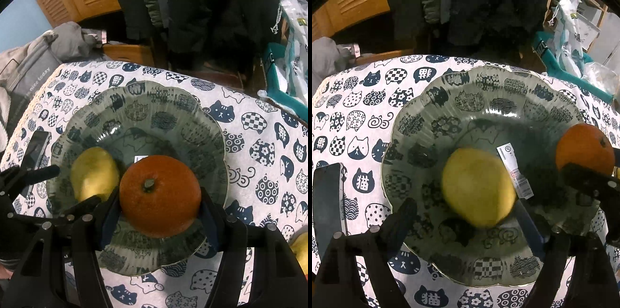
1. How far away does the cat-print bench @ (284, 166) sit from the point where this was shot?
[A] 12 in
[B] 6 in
B
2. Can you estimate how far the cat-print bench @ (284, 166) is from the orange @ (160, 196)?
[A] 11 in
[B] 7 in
B
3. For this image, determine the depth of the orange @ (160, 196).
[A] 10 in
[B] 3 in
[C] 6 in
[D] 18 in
B
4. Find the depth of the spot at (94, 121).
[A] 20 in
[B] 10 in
B
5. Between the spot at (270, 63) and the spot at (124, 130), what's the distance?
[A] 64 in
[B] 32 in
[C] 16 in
C
